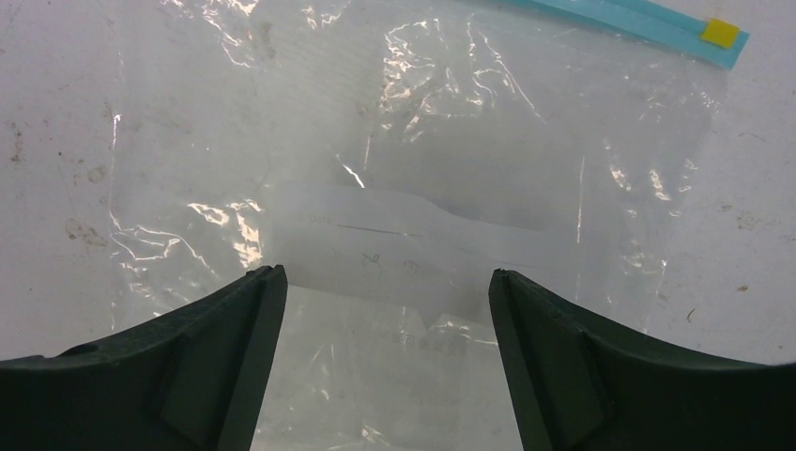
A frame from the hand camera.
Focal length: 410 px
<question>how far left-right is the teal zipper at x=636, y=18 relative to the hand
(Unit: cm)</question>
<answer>Approximately 11.1 cm to the right.</answer>
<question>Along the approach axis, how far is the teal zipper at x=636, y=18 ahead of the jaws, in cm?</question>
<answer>10.4 cm more.</answer>
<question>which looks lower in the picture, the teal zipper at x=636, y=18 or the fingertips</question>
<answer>The fingertips are lower in the picture.</answer>
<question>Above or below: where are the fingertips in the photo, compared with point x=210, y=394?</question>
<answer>In the photo, the fingertips are above point x=210, y=394.</answer>
